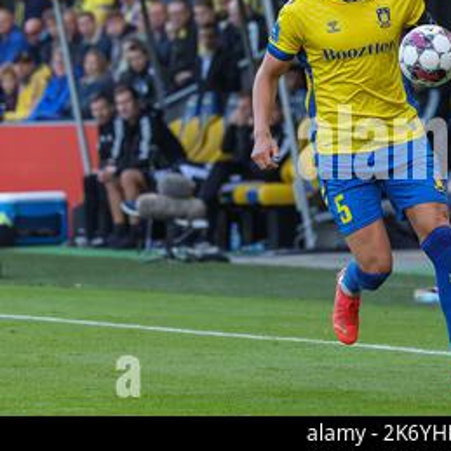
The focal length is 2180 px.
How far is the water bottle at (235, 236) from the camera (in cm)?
2412.5
